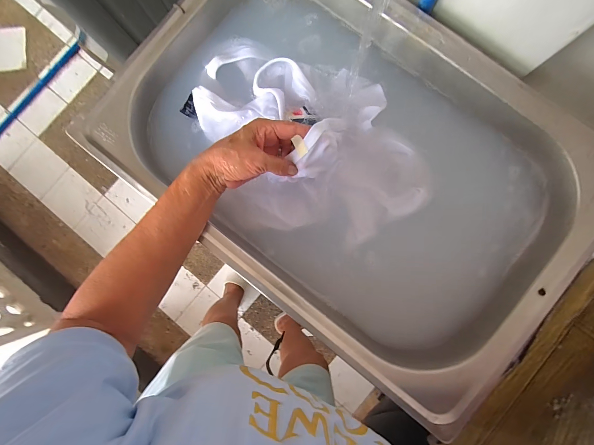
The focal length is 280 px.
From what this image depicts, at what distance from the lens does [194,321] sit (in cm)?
117.6

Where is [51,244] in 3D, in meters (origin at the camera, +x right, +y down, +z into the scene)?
(-1.098, 0.100, 1.234)

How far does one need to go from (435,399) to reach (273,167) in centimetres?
33.2

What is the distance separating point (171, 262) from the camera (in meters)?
0.313

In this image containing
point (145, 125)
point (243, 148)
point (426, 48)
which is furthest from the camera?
point (145, 125)

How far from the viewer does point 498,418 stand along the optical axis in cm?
32.2

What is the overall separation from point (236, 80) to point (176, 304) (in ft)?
3.356

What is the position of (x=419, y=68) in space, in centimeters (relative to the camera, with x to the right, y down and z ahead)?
(17.1, -21.6, 38.5)

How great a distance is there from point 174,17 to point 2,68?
1563mm

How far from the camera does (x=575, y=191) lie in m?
0.338

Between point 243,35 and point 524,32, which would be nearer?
point 524,32

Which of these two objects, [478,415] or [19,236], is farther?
[19,236]

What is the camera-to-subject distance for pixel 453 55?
351 millimetres

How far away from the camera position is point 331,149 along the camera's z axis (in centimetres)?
34.3

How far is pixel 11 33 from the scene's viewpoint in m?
1.269

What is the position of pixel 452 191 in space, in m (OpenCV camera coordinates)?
(0.225, -0.045, 0.398)

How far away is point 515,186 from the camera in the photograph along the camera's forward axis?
15.01 inches

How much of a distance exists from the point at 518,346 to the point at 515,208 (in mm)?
180

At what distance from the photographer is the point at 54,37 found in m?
1.326

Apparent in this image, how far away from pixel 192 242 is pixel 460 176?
375 mm

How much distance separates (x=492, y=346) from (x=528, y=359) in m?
0.042

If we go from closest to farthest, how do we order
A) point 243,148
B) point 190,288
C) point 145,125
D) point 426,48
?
point 243,148
point 426,48
point 145,125
point 190,288
